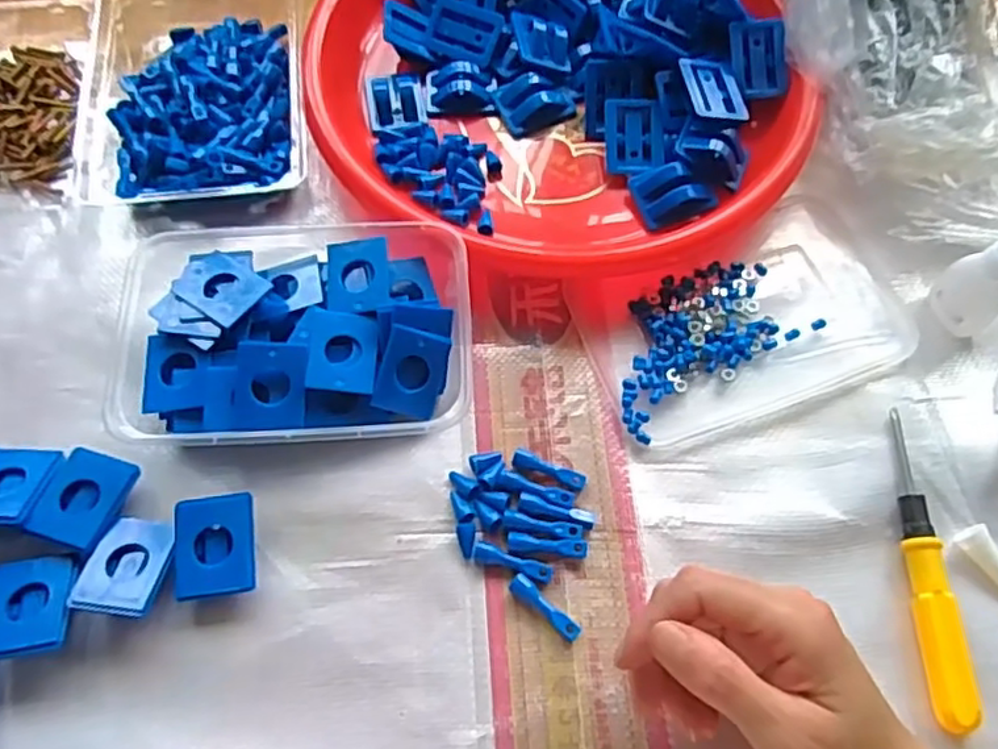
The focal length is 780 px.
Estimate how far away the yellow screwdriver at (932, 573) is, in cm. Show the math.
Edge pixels: (891, 410), (963, 738)
Actual size across the line of sight ≈ 15.4 cm
Apparent size = √((963 − 891)² + (738 − 410)²) = 336 px
Depth = focal length × actual size ÷ apparent size = 780 × 15.4 ÷ 336 = 35.8 cm
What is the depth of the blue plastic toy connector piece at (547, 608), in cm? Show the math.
Edge pixels: (511, 578), (578, 638)
Actual size across the line of sight ≈ 4.1 cm
Apparent size = √((578 − 511)² + (638 − 578)²) = 90 px
Depth = focal length × actual size ÷ apparent size = 780 × 4.1 ÷ 90 = 35.5 cm
